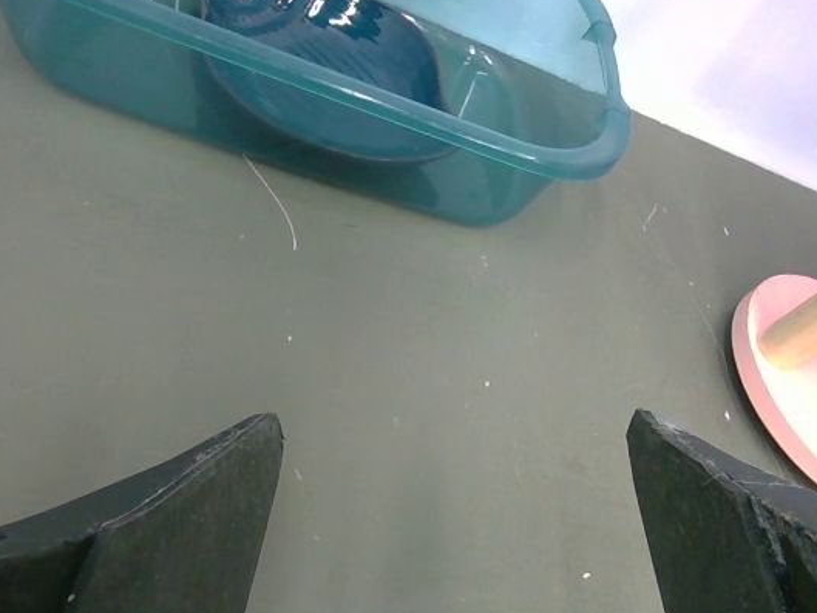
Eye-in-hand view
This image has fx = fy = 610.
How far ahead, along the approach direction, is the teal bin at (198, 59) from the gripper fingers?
Around 0.202m to go.

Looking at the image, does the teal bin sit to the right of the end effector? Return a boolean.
false

